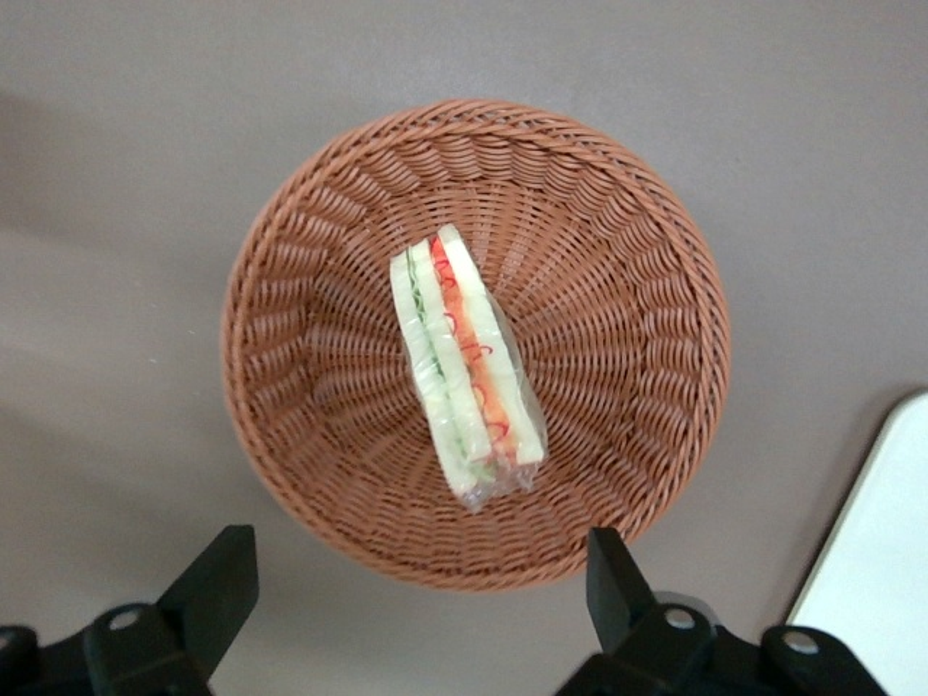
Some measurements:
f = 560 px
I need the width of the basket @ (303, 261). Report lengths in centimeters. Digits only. 28.9
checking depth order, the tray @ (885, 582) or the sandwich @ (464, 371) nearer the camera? sandwich
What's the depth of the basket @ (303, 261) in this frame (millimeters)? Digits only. 340
